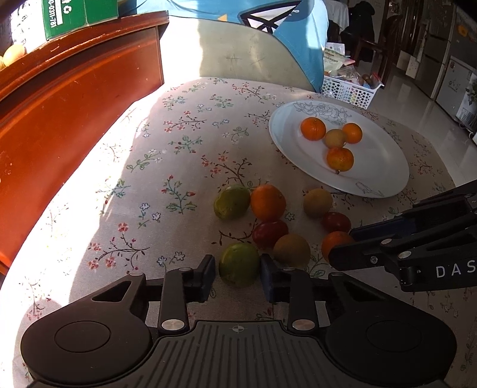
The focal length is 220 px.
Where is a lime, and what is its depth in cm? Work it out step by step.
Pixel: (238, 263)
Endpoints: (237, 287), (241, 242)
Size in the image = √((241 − 237)² + (287 − 242)²) = 45 px
True size ≈ 3.2 cm
Distance from the camera = focal length × true size ÷ size in the image = 220 × 3.2 ÷ 45 = 15.6 cm
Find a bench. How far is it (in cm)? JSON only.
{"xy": [79, 114], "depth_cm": 22.1}
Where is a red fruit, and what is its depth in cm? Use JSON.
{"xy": [269, 233], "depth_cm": 17.0}
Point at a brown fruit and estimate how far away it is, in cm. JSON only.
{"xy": [291, 250], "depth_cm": 15.0}
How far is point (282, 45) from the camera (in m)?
0.310
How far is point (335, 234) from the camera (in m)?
0.158
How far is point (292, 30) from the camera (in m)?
0.284
